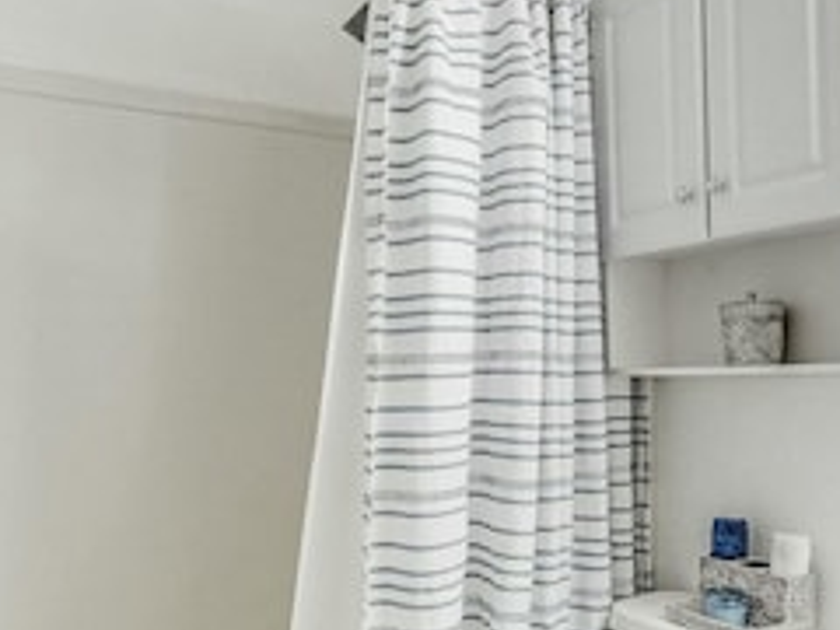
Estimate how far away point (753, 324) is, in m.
1.545
